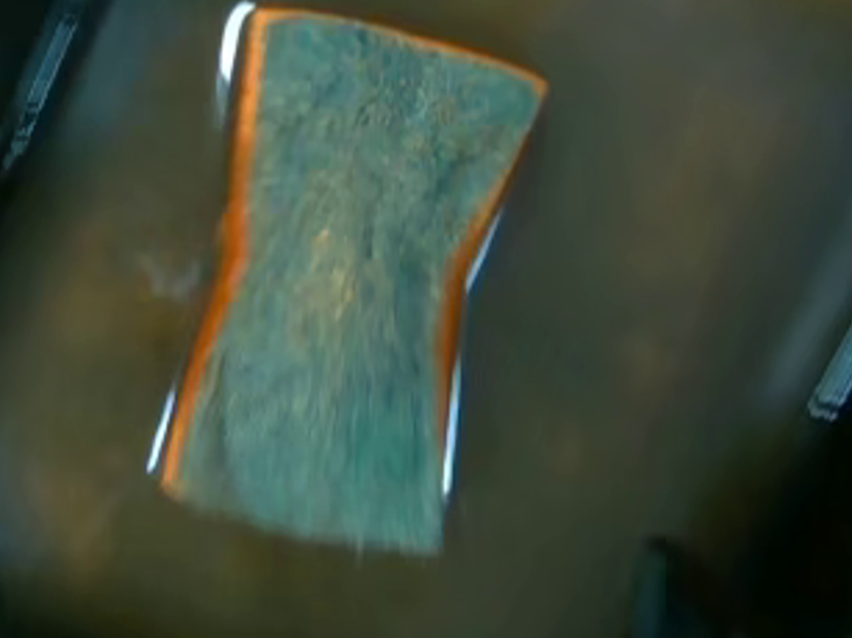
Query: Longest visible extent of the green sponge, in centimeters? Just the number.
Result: 9.2
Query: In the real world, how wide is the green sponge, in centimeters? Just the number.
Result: 4.4
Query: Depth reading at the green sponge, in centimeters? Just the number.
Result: 15.3
